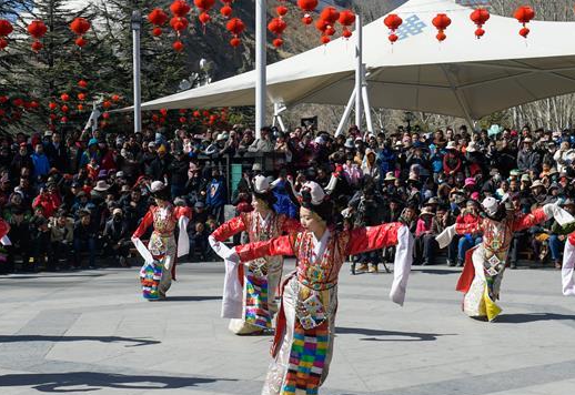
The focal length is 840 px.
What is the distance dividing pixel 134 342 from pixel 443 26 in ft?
42.7

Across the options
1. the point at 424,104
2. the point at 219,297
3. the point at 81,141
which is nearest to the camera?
the point at 219,297

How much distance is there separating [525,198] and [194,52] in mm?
59679

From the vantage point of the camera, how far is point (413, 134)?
57.4 feet

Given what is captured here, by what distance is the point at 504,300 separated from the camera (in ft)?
34.5

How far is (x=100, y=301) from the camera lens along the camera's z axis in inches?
415

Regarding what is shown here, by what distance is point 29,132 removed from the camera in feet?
104

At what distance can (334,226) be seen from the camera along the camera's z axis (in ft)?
18.6

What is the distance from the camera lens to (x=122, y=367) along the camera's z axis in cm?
689

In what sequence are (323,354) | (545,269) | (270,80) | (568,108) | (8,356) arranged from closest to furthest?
(323,354) → (8,356) → (545,269) → (270,80) → (568,108)

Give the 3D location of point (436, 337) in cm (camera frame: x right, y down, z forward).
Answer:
(144, 136, 807)

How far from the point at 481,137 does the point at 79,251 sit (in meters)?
8.18

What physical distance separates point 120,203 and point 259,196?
6.92 meters

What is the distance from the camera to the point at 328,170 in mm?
15711

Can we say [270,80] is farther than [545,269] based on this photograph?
Yes

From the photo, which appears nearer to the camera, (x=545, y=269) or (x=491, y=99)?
(x=545, y=269)

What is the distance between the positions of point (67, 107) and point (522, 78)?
15.3m

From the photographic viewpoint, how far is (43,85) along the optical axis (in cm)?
3027

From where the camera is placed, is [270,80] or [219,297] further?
[270,80]

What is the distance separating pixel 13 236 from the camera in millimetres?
13838

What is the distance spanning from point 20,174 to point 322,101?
34.0ft

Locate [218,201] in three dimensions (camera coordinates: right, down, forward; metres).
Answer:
(-1.27, 0.07, 15.44)

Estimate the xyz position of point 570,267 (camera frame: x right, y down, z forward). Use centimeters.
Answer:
(234, 58, 688)
